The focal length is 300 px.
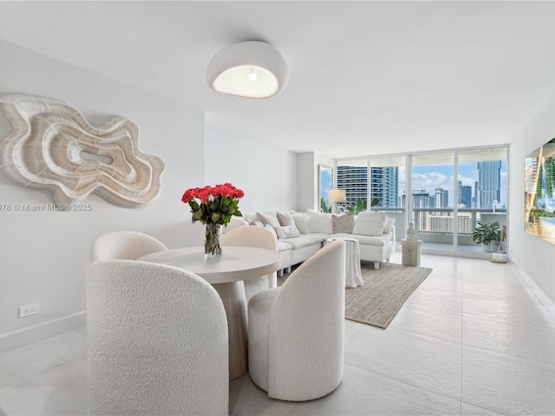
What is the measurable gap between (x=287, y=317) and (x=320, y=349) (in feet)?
0.92

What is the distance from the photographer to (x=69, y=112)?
2448 millimetres

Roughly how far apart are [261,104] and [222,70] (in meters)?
1.51

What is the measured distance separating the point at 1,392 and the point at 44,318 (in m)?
0.75

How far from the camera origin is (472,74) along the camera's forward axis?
8.80 ft

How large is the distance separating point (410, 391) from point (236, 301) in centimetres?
112

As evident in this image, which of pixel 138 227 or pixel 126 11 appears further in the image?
pixel 138 227

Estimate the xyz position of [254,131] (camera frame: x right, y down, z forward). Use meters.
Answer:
(-0.38, -1.24, 4.92)

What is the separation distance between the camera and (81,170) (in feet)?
8.27

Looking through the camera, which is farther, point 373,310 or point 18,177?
point 373,310

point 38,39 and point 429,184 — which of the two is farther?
point 429,184

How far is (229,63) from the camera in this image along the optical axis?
2.04m

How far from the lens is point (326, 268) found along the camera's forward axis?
5.16ft

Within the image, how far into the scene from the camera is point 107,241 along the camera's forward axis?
2.00 metres

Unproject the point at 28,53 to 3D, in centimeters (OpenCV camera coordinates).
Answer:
(-188, -117, 230)

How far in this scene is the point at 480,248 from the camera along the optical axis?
6077mm

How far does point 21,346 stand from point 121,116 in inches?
79.6

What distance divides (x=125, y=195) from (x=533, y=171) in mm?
4470

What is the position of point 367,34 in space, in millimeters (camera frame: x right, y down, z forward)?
(613, -1179, 2059)

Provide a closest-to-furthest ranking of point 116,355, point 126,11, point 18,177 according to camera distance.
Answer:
point 116,355
point 126,11
point 18,177

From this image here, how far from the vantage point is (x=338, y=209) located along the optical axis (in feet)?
23.7

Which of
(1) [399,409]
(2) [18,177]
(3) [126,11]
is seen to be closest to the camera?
(1) [399,409]

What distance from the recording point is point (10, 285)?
87.2 inches
